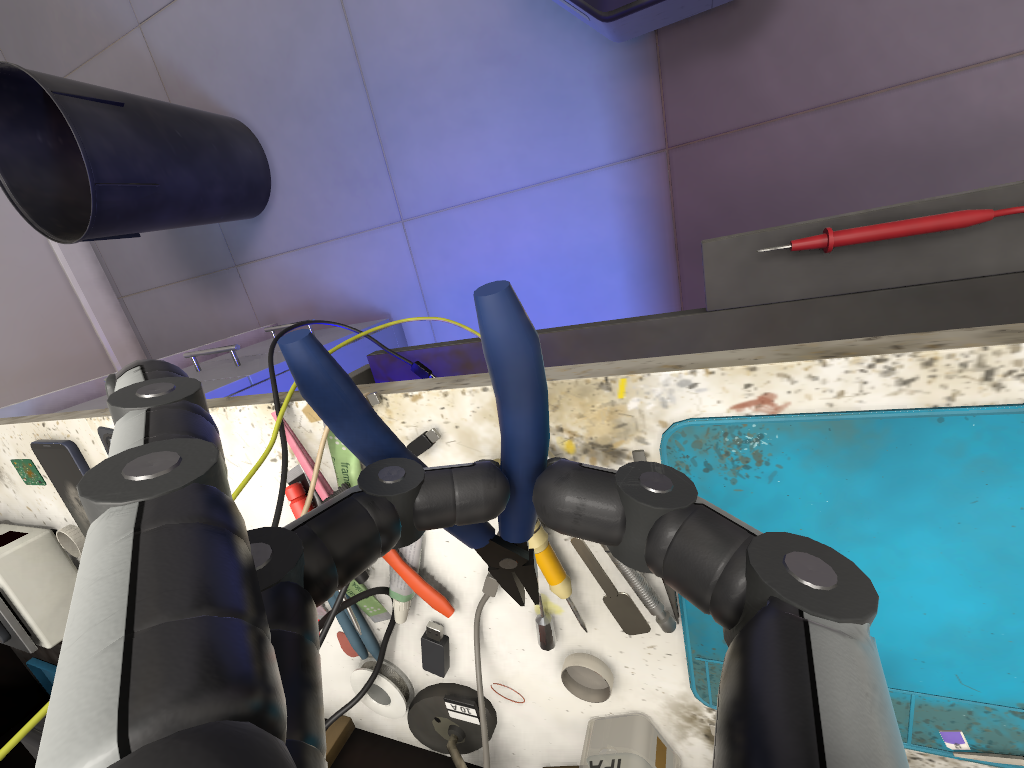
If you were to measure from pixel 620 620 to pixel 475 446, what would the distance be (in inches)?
5.53

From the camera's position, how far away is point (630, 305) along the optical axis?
3.110ft

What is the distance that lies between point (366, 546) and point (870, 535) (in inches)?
8.77

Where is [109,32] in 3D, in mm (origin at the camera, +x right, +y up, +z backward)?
(-1052, 918, -1160)

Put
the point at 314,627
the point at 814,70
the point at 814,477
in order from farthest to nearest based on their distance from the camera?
the point at 814,70 → the point at 814,477 → the point at 314,627

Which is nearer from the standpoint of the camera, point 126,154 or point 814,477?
point 814,477

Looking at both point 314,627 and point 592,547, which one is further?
point 592,547

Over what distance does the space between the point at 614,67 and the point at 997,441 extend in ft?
2.85

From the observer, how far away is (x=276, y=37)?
100.4 cm

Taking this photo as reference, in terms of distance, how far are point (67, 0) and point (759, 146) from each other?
5.754 ft

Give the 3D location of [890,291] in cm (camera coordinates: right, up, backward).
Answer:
(21.8, 5.3, -25.6)

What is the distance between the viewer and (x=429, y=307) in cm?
112.5

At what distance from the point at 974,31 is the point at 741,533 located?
0.98m

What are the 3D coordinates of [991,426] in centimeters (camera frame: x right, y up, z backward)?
(18.3, -1.6, -16.9)

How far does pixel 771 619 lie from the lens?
0.07 m

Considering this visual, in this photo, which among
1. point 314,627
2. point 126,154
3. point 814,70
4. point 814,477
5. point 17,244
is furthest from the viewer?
point 17,244

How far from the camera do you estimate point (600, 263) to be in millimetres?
937

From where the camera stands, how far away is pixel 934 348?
0.17 metres

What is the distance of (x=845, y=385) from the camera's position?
0.18 meters

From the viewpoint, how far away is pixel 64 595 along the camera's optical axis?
540 mm

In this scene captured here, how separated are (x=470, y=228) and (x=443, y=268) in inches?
4.72

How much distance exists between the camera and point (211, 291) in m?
1.38

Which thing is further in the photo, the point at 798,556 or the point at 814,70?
the point at 814,70
